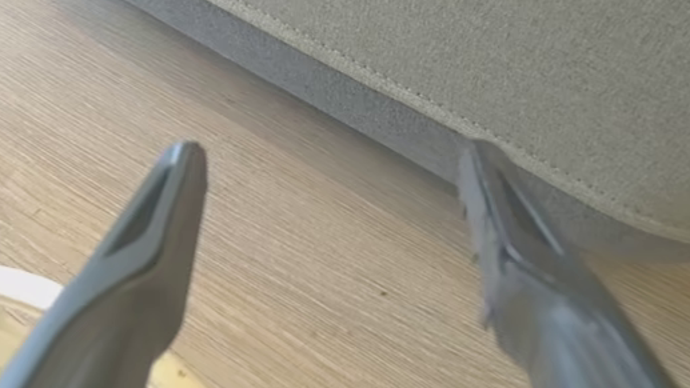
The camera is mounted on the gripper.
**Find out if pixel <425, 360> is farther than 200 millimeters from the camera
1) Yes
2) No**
1)

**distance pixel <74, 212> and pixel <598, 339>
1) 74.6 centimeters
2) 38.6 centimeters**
2)

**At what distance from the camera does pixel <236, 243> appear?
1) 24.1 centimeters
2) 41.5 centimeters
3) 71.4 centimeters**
2)

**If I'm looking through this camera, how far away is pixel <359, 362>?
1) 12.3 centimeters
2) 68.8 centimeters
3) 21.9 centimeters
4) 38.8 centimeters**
4)

